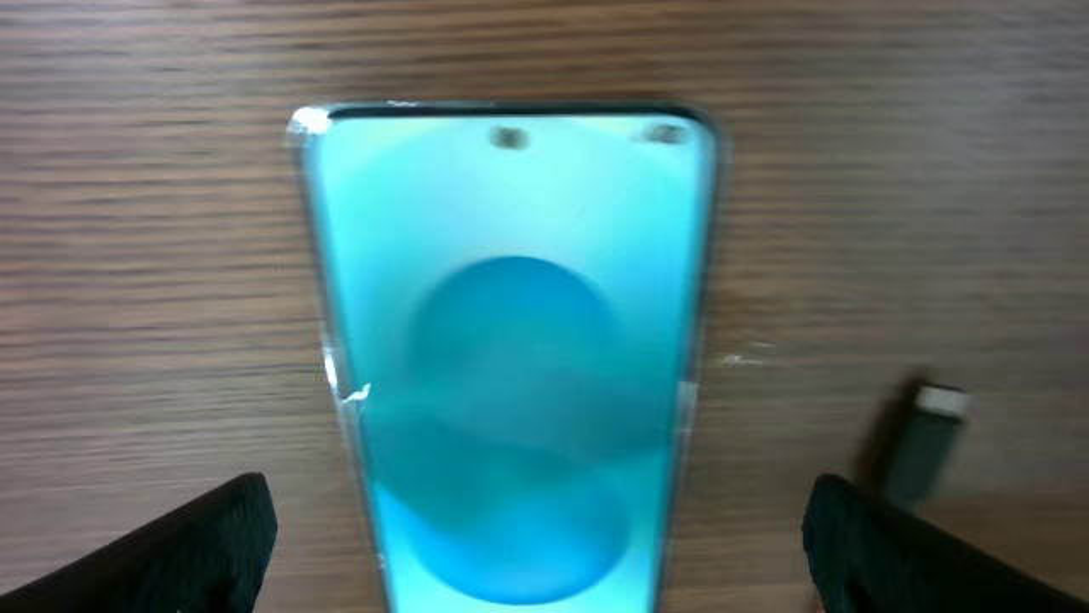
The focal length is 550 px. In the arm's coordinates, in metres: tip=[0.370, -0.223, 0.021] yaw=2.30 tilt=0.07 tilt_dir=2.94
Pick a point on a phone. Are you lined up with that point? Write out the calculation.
Phone: at (513, 215)
Going straight down, the gripper lands at: (535, 424)
Error right in the picture ≈ -0.005 m
Error up in the picture ≈ 0.044 m
Picture right, in the arm's axes = (cos(yaw), sin(yaw)) = (cos(2.30), sin(2.30)) = (-0.666, 0.746)
Picture up, in the arm's axes = (-sin(yaw), cos(yaw)) = (-0.746, -0.666)
Move = error right × picture right + error up × picture up = -0.005 × (-0.666, 0.746) + 0.044 × (-0.746, -0.666) = (-0.029, -0.033) m
New position = tip + move = (0.370, -0.223) + (-0.029, -0.033) = (0.341, -0.256) m
Distance to move = √((-0.029)² + (-0.033)²) = 0.044 m
Lined up (within 0.02 m)? 0.044 ≥ 0.02, so no
